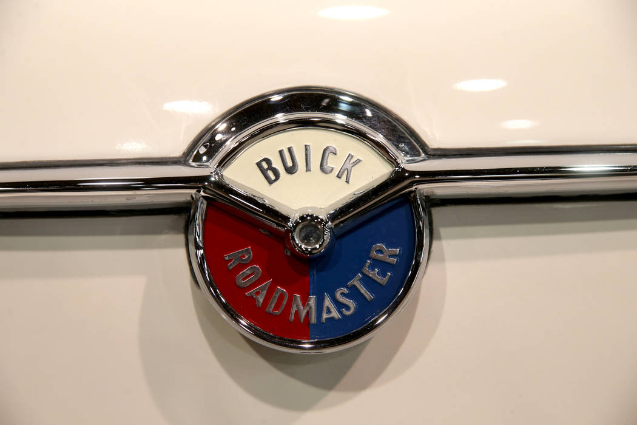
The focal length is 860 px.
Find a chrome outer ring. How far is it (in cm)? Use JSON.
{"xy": [301, 343], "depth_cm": 36.9}
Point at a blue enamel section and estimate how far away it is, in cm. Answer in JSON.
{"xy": [353, 265], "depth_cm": 36.9}
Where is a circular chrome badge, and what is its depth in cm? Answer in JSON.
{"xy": [307, 218], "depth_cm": 35.9}
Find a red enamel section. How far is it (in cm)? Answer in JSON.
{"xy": [269, 265], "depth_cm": 37.0}
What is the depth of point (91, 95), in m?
0.38
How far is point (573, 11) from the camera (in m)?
0.38
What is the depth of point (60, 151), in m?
0.38
